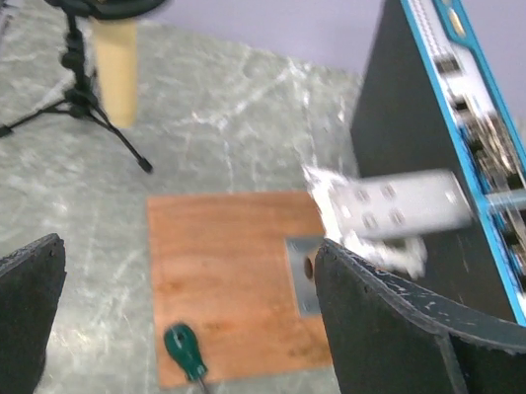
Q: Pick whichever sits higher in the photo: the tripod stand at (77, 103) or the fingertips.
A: The tripod stand at (77, 103).
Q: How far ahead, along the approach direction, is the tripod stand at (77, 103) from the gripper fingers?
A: 320mm.
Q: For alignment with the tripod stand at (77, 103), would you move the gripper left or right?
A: Left.
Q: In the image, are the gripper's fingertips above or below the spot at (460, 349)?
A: Above.
